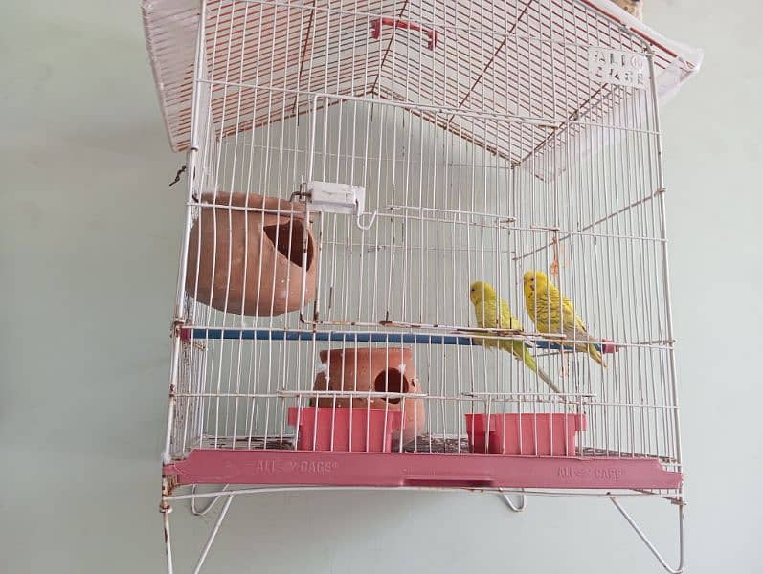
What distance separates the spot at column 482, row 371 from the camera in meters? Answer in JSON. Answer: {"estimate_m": 1.44}
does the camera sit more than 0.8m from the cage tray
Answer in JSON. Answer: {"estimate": true}
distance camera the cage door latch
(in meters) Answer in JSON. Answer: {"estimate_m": 1.10}
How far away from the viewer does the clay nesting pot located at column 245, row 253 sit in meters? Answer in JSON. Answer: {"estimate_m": 1.13}
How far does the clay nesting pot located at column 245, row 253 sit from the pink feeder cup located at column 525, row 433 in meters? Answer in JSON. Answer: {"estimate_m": 0.36}
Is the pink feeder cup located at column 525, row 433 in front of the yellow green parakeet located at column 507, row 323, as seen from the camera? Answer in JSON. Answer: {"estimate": true}
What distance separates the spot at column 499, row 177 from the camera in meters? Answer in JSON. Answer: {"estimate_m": 1.52}
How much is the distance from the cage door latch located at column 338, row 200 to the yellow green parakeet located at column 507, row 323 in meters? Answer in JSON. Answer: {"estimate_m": 0.32}
